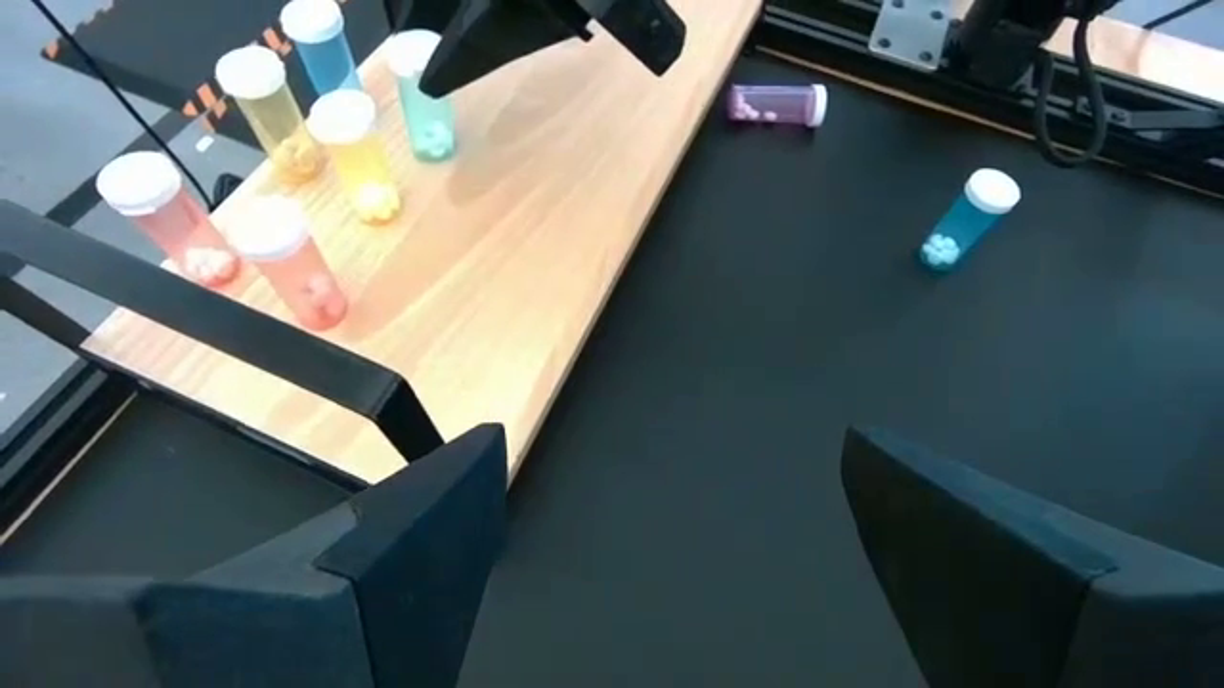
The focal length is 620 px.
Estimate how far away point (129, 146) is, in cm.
148.3
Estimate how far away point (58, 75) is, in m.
1.57
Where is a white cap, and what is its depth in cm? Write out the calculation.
Location: (138, 182)
Opposite edges: (111, 205), (166, 158)
Apparent size = sqrt((166 - 111)**2 + (205 - 158)**2) = 72 px
Actual size ~ 2.7 cm
Depth = focal length * actual size / apparent size = 620 * 2.7 / 72 = 23.2 cm
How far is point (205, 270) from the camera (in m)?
0.28
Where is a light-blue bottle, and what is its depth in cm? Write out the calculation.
Location: (987, 199)
Opposite edges: (921, 261), (1007, 176)
Apparent size = sqrt((1007 - 921)**2 + (261 - 176)**2) = 121 px
Actual size ~ 6.5 cm
Depth = focal length * actual size / apparent size = 620 * 6.5 / 121 = 33.3 cm
